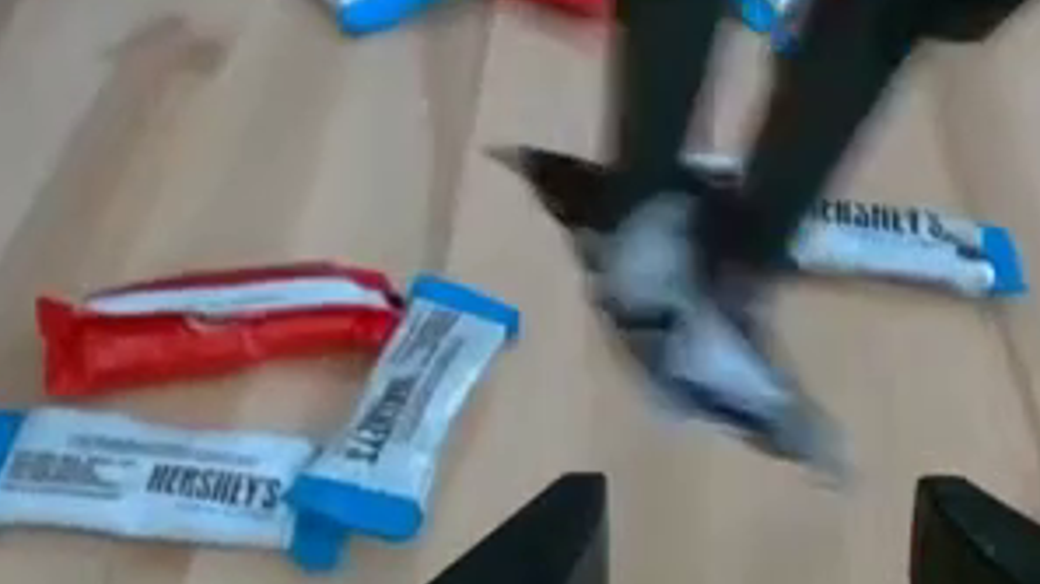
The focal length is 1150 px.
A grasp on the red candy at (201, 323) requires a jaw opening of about 2.9 centimetres.
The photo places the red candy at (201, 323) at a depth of 30.5 centimetres.
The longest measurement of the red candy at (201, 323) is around 9.1 centimetres.
